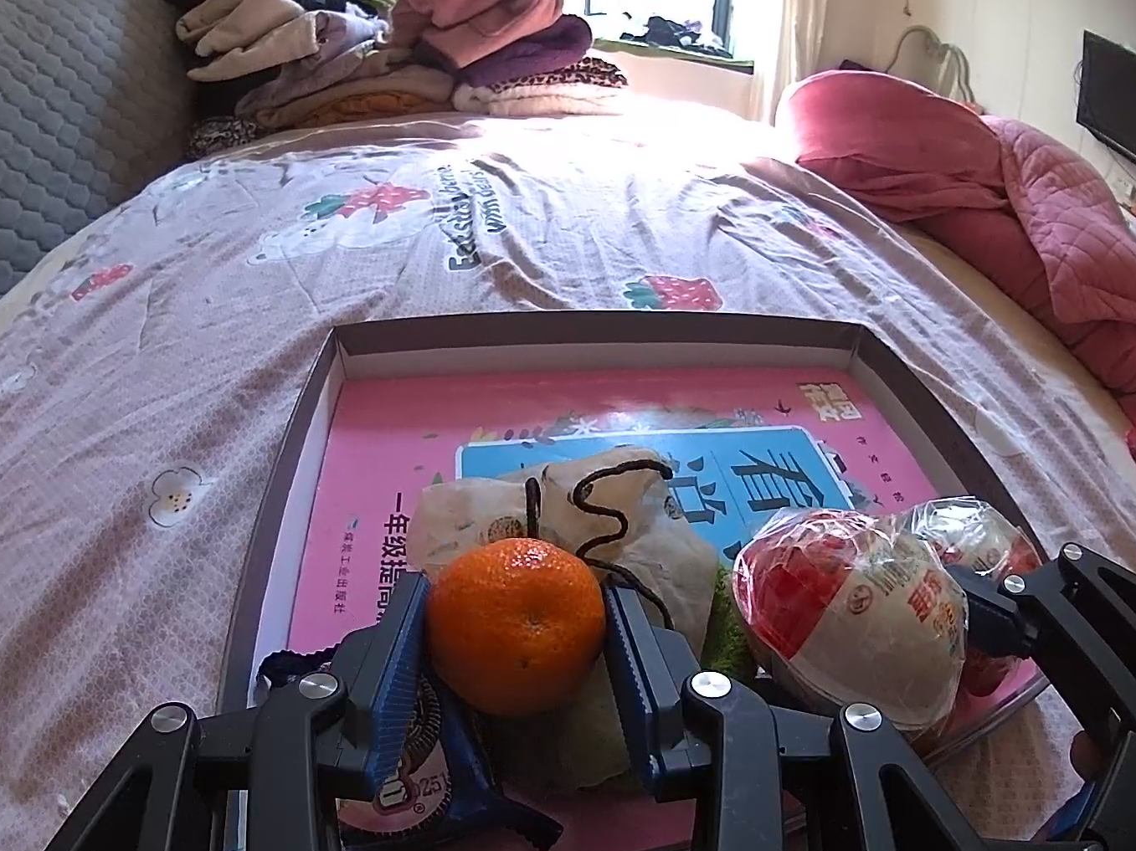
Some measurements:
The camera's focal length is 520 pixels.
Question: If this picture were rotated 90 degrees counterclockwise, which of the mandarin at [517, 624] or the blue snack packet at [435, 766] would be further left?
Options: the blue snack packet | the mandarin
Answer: the mandarin

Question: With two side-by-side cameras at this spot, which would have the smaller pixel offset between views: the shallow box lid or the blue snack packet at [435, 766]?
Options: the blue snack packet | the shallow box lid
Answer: the shallow box lid

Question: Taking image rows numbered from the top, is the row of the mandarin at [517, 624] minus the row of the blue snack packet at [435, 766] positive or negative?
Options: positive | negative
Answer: negative

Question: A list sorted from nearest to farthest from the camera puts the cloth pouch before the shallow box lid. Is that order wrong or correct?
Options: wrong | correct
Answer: correct

